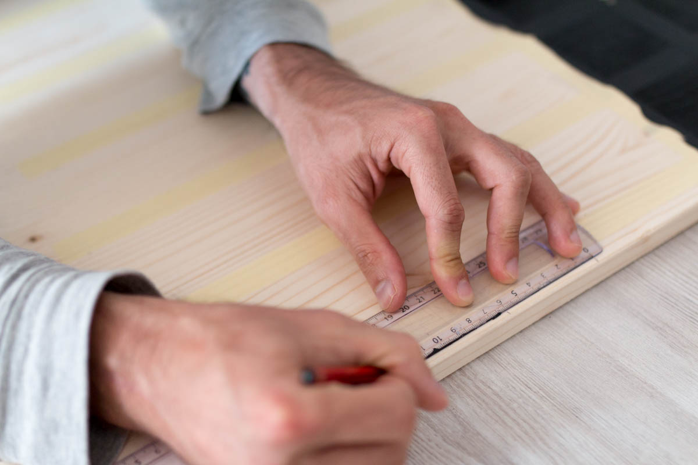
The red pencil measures 0.7 centimetres across.
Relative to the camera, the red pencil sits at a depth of 44.3 centimetres.
